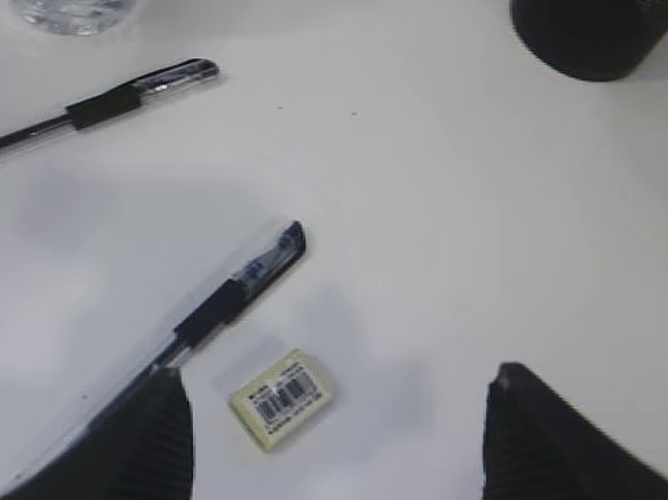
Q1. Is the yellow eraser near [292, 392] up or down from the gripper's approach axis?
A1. Down.

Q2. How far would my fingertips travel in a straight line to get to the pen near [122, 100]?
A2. About 0.212 m.

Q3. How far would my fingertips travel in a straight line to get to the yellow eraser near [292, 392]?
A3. About 0.128 m.

